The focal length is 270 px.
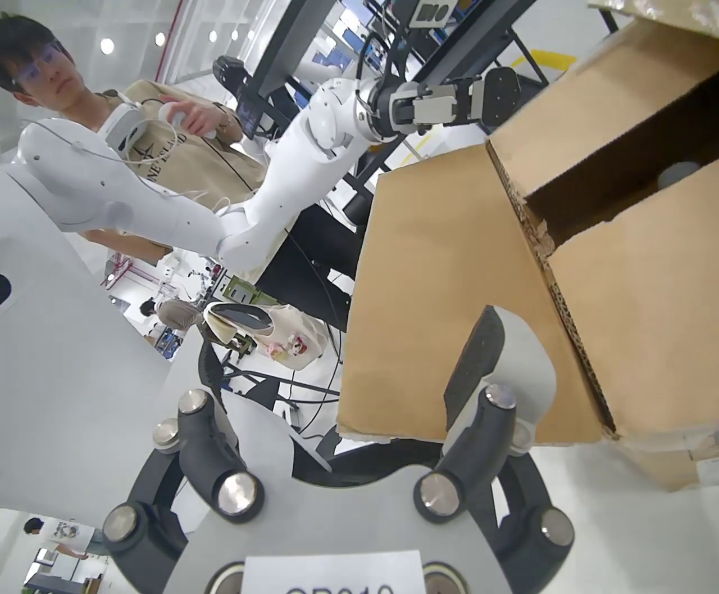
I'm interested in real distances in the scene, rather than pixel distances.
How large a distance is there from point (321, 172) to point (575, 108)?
34.4 centimetres

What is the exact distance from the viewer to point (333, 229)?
831mm

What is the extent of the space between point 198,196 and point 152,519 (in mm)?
759

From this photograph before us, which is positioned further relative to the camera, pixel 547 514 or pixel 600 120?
pixel 600 120

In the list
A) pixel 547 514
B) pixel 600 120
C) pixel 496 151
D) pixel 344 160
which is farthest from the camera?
pixel 344 160

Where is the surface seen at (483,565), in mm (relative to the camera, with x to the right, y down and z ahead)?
(23, 49, 46)

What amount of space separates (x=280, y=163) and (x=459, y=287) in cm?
40.0

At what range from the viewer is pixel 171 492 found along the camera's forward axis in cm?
6.9

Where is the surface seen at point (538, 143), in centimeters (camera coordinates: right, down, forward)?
(15.5, -12.7, 22.3)

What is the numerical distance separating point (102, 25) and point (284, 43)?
15.712 feet

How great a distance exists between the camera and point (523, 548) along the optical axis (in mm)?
58

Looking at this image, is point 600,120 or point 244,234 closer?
point 600,120

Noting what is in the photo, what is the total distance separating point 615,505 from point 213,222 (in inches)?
25.09

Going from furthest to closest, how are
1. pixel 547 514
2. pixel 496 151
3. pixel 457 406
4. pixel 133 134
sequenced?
pixel 133 134
pixel 496 151
pixel 457 406
pixel 547 514

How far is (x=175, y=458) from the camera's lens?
0.071m

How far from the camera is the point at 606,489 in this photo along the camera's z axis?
0.652ft

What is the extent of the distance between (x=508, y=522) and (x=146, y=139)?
0.928 m

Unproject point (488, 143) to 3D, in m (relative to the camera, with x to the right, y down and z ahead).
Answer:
(0.137, -0.155, 0.276)

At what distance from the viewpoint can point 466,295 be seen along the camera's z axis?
18.4 centimetres

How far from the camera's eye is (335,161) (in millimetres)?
436

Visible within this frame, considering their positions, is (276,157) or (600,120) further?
(276,157)

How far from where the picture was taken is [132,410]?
27.4 centimetres

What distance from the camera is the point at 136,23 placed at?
3.265 metres
